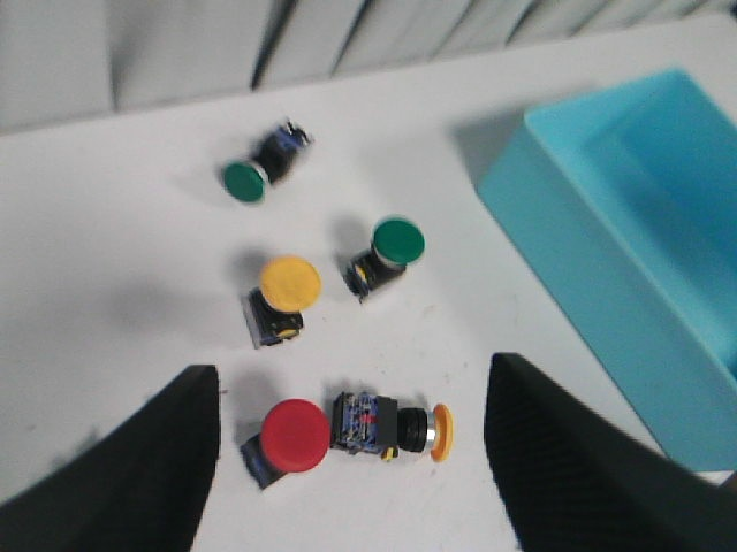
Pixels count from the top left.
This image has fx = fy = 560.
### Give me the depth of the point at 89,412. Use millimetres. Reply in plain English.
Relative to the camera, the point at 89,412 sits at a depth of 350 millimeters.

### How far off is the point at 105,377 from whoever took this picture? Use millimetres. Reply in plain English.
Seen from the camera, the point at 105,377 lies at a depth of 362 millimeters.

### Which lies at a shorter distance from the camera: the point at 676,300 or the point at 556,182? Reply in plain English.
For the point at 676,300 versus the point at 556,182, closer to the camera is the point at 556,182.

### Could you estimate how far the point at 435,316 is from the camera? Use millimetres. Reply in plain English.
Along the camera's viewing axis, the point at 435,316 is 452 millimeters out.

